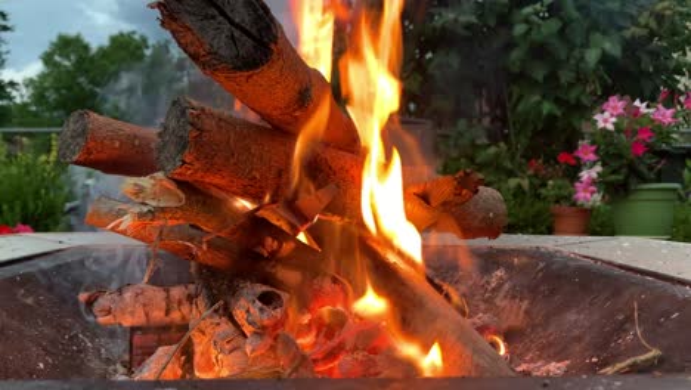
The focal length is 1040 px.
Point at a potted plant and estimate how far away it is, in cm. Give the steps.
Pixel: (573, 191)
Edge pixels: (566, 234), (582, 144)
Size in the image = √((582 - 566)² + (234 - 144)²) = 91 px
True size ≈ 35.5 cm
Depth = focal length · true size / size in the image = 1040 · 35.5 / 91 = 405.7 cm
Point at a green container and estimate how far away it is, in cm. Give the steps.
Pixel: (647, 210)
Edge pixels: (614, 228), (679, 192)
Size in the image = √((679 - 614)² + (228 - 192)²) = 74 px
True size ≈ 28.4 cm
Depth = focal length · true size / size in the image = 1040 · 28.4 / 74 = 399.1 cm
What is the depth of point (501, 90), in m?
4.62
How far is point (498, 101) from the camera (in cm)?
466.4
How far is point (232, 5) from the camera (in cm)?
184.7
